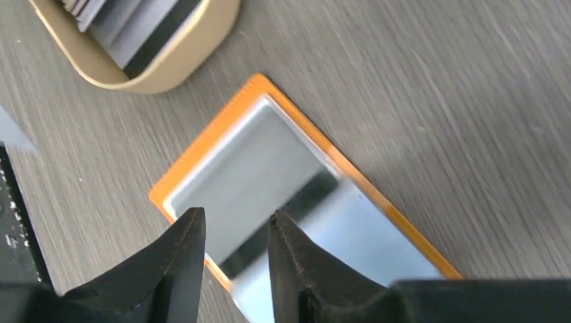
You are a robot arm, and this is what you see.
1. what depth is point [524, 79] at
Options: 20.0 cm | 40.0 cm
20.0 cm
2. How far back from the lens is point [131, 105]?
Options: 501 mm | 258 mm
258 mm
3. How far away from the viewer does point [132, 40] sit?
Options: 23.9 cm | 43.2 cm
23.9 cm
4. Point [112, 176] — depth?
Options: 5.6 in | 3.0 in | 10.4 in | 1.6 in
10.4 in
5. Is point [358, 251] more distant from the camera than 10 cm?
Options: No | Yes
Yes
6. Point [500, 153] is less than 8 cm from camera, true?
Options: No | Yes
No
